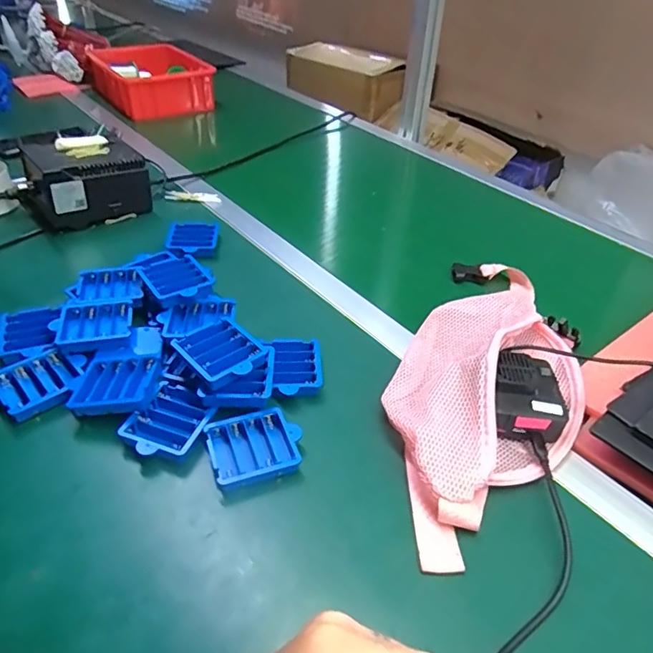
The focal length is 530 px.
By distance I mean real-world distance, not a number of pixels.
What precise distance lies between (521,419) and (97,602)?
35.1 cm

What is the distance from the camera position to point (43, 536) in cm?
38.6

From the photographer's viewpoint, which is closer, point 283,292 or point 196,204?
point 283,292

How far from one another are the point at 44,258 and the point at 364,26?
67.22 inches

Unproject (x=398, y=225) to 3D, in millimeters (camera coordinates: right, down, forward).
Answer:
(166, -234, 1221)

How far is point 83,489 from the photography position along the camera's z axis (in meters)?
0.417

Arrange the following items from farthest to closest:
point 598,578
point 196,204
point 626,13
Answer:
1. point 626,13
2. point 196,204
3. point 598,578

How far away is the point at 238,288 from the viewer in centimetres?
68.0

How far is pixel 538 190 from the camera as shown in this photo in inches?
58.54

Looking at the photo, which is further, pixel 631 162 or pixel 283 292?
pixel 631 162

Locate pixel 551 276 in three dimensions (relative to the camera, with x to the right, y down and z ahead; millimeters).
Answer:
(489, -108, 1149)

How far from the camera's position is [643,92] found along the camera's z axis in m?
1.561

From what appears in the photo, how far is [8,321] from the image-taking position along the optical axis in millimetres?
541

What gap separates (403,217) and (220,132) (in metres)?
0.440

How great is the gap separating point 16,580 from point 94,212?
48.7 cm

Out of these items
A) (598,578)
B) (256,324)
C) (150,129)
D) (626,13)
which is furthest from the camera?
(626,13)

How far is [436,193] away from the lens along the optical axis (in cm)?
114.7

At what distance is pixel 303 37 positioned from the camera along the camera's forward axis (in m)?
2.106

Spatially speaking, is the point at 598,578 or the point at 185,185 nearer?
the point at 598,578

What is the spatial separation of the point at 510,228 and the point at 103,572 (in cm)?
103.1

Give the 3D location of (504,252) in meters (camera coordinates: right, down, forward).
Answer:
(0.396, -0.165, 1.176)

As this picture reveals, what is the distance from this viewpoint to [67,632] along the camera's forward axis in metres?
0.335

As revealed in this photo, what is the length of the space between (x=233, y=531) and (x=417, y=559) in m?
0.138
